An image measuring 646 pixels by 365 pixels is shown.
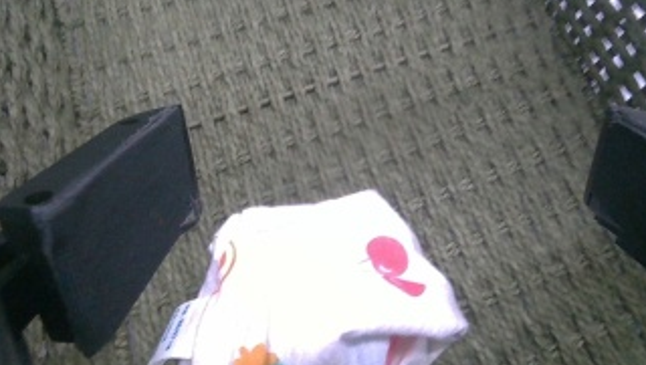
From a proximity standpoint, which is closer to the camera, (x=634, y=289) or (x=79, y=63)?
(x=634, y=289)

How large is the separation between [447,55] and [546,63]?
53 millimetres

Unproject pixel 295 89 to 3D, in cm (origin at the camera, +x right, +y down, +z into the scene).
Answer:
(-1.3, -4.7, 21.8)

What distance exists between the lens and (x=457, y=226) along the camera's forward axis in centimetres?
19.9

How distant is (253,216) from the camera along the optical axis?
160 mm

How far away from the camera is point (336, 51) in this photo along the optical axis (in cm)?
22.4

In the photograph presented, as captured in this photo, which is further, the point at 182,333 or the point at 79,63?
the point at 79,63

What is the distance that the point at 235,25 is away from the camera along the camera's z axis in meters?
0.229

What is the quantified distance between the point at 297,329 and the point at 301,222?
41mm

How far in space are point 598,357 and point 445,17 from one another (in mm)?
180

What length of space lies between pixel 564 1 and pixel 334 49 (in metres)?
0.121

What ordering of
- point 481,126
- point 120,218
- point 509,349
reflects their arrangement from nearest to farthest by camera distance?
point 120,218 < point 509,349 < point 481,126

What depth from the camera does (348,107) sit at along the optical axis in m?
0.215

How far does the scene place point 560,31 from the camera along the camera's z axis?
22.0 cm

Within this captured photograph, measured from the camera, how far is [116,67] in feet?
0.736

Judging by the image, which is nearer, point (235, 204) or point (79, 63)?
point (235, 204)

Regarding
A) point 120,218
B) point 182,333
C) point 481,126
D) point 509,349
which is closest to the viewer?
point 120,218

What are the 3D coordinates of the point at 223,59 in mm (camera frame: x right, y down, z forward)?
(-50, -63, 224)

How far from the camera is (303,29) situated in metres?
0.227

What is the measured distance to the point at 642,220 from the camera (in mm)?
74

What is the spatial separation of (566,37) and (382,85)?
3.99 inches

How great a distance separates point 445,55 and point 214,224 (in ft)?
0.469

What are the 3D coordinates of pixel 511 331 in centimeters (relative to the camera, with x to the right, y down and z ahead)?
(8.3, 6.5, 18.7)
